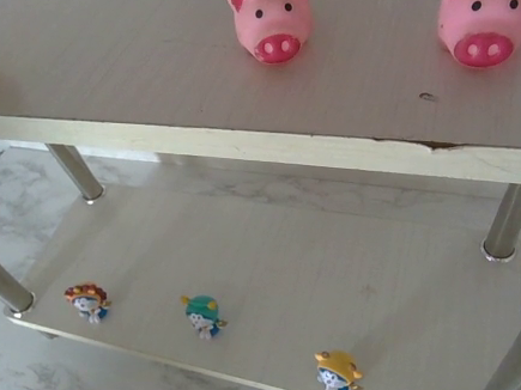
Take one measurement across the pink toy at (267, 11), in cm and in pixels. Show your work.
Actual span ≈ 3.0 cm
Opposite edges: (234, 12), (310, 10)
Apparent span = √((310 - 234)² + (12 - 10)²) = 76 px
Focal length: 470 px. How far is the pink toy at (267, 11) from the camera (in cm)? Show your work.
Distance from the camera = focal length · actual span / apparent span = 470 · 3.0 / 76 = 18.6 cm
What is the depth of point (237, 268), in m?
0.483
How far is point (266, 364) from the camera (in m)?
0.417
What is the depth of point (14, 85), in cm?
22.4
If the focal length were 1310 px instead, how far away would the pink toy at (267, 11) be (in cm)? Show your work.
Distance from the camera = focal length · actual span / apparent span = 1310 · 3.0 / 76 = 51.7 cm
